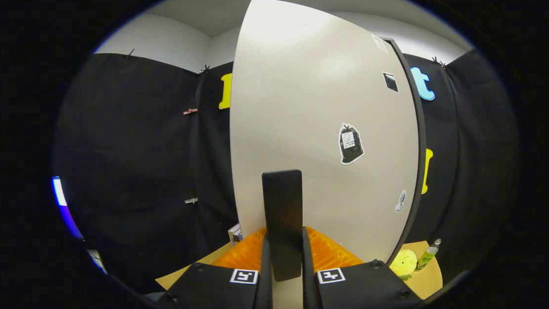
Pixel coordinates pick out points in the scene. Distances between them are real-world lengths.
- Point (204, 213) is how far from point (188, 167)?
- approx 0.374 m
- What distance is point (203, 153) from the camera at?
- Roughly 0.983 m.
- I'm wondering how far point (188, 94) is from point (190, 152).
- 0.477 m or so.
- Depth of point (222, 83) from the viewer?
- 0.963 m or so.
